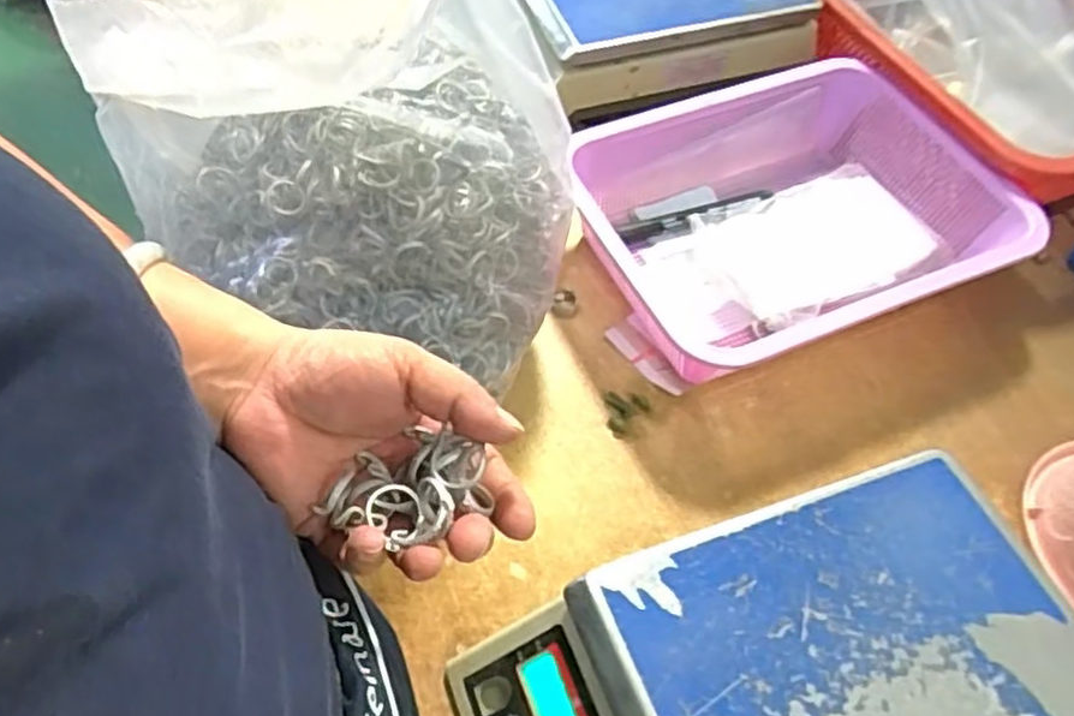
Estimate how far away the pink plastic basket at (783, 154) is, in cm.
62.2
